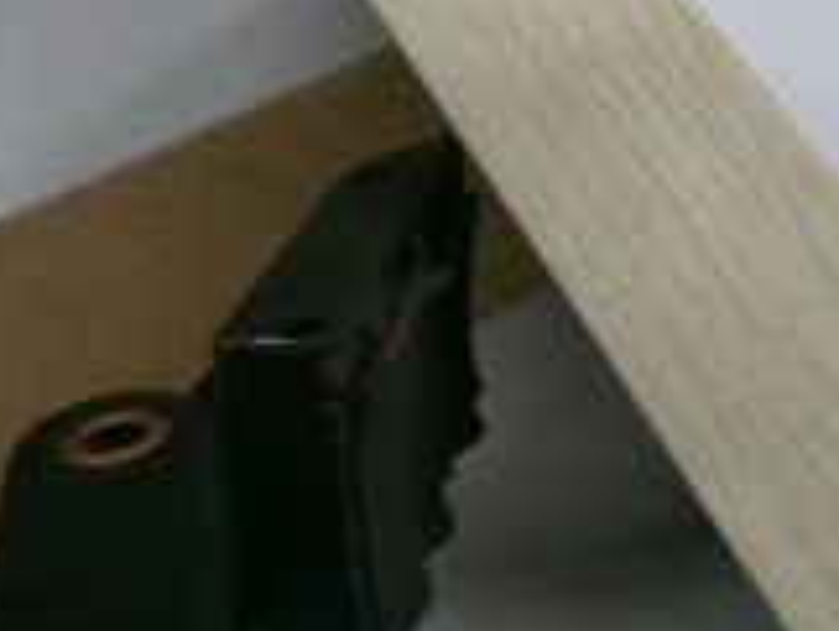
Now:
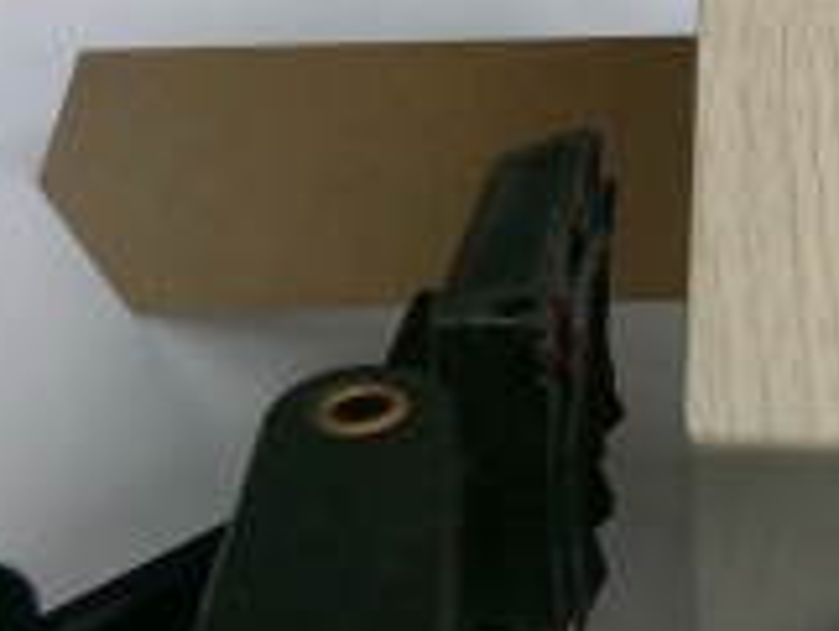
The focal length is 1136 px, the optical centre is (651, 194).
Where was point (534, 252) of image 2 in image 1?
on the gripper
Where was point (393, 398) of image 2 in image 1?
on the gripper
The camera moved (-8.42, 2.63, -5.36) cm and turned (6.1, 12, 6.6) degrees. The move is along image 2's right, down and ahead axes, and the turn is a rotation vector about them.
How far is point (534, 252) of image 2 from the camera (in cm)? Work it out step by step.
Match in image 1: it moves with the camera, so can't triangulate
Estimated depth ≈ 8.6 cm
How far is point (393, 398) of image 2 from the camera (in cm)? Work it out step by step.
Match in image 1: it moves with the camera, so can't triangulate
Estimated depth ≈ 7.3 cm
